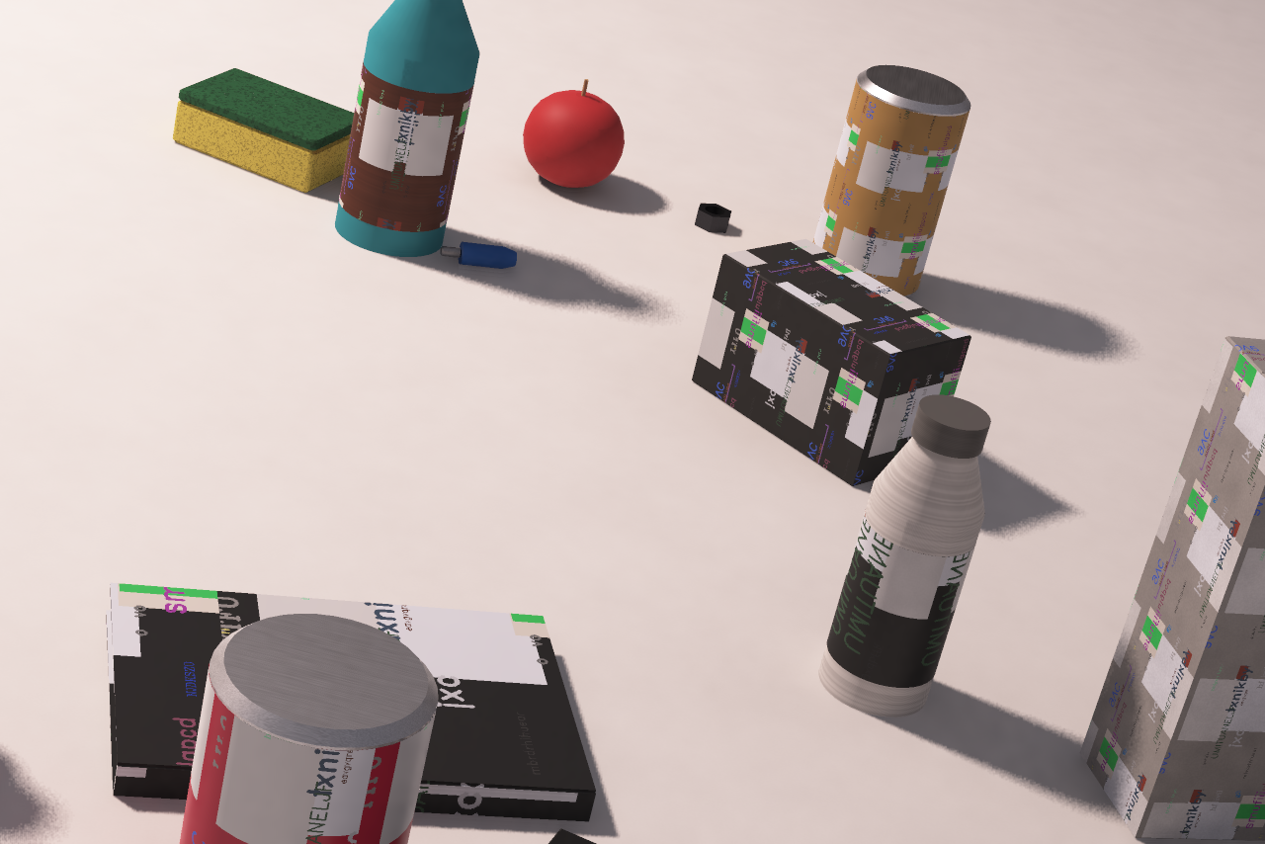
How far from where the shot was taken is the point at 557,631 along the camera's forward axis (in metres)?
1.096

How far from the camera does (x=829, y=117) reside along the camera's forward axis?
1759 millimetres

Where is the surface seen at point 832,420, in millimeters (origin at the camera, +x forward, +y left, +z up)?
(1276, -98, 1)

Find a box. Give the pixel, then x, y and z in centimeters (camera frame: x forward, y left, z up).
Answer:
(824, 355), at (127.2, -9.4, 3.3)

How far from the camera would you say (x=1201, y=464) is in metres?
1.020

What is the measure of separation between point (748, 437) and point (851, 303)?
3.31 inches

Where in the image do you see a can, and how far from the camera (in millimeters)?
[892, 173], 1450 millimeters

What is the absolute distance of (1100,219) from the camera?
5.554 feet

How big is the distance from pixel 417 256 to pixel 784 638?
0.380 metres

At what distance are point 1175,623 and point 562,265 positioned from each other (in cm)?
51.0

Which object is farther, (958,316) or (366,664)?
(958,316)

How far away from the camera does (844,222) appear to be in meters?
1.473

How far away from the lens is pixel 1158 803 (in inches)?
41.05

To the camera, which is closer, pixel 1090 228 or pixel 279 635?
pixel 279 635

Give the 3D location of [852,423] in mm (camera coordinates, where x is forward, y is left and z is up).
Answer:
(1267, -107, -1)

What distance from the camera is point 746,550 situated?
1194 millimetres

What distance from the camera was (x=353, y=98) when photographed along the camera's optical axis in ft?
5.246

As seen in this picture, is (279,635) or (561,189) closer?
(279,635)

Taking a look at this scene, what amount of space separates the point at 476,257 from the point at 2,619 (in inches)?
17.88
